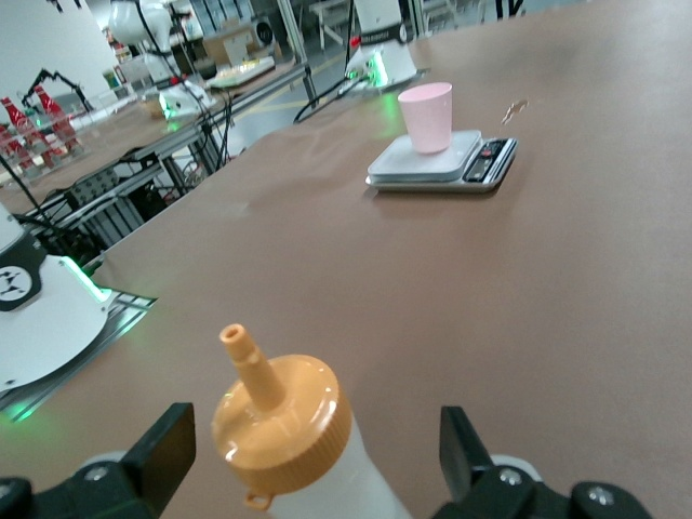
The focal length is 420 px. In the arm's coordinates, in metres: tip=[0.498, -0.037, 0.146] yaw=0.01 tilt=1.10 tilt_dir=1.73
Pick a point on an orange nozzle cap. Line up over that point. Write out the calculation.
Orange nozzle cap: at (283, 434)
Spot straight below the gripper: (321, 413)
Offset right in the picture ~ -0.009 m
Offset up in the picture ~ -0.014 m
Picture right, in the arm's axes = (cos(yaw), sin(yaw)) = (cos(0.01), sin(0.01)) = (1.000, 0.010)
Picture up, in the arm's axes = (-sin(yaw), cos(yaw)) = (-0.010, 1.000)
Move = offset right * picture right + offset up * picture up = -0.009 * (1.000, 0.010) + (-0.014) * (-0.010, 1.000) = (-0.009, -0.014) m
Target = tip + move = (0.498, -0.037) + (-0.009, -0.014) = (0.489, -0.051) m
Distance to move = sqrt((-0.009)**2 + (-0.014)**2) = 0.017 m
Lined up already (within 0.02 m)? 0.017 < 0.02, so yes
